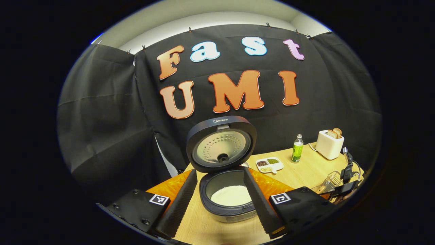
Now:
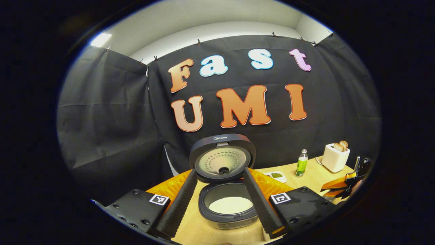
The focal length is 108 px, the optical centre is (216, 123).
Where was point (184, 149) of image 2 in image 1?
[175, 138]
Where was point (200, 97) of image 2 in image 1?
[191, 82]
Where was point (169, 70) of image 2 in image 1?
[158, 57]
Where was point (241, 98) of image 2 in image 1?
[234, 83]
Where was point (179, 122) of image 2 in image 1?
[169, 109]
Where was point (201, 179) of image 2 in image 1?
[199, 169]
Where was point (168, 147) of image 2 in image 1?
[158, 137]
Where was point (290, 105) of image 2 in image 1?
[283, 90]
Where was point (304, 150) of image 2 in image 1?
[299, 135]
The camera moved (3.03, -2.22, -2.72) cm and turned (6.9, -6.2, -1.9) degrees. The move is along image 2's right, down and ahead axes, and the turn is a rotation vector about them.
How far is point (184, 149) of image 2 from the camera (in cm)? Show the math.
In image 1: (175, 138)
Lens distortion: too large to triangulate
Depth ≈ 104.4 cm
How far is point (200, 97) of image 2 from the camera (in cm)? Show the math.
In image 1: (191, 82)
Lens distortion: too large to triangulate
Depth ≈ 83.0 cm
